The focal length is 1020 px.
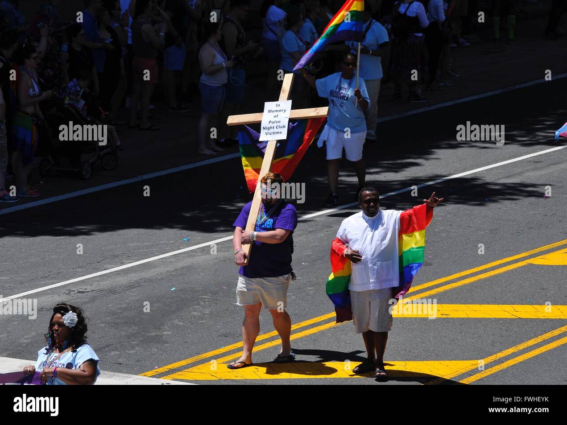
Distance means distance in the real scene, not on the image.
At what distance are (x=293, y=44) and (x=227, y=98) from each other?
61.5 inches

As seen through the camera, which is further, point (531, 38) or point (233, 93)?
point (531, 38)

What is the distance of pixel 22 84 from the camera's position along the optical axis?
14.9m

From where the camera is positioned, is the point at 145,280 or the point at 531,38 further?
the point at 531,38

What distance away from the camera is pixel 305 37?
1850cm

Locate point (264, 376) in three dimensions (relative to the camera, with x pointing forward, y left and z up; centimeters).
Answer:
(919, 17, -147)

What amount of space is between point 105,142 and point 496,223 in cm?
637

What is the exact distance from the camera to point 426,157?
17100 mm

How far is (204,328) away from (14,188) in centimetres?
592

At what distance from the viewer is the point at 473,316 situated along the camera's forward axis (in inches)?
417

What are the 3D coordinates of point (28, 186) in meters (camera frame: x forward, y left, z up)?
(15.65, 3.91, 0.40)

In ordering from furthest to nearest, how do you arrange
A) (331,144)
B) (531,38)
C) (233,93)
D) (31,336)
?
(531,38), (233,93), (331,144), (31,336)

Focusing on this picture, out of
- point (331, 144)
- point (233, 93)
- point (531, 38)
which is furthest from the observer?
point (531, 38)

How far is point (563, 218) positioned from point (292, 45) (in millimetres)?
6514

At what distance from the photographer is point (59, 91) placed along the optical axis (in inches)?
644

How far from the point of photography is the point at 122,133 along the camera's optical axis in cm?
1874

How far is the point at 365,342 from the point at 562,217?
564 centimetres

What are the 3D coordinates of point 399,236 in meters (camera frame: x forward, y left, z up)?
(9.14, -1.03, -0.21)

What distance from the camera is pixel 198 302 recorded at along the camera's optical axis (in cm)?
1107

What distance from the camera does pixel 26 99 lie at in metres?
15.0

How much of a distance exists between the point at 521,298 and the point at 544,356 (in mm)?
1666

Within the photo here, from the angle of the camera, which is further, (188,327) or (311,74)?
(311,74)

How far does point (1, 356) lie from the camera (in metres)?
9.66
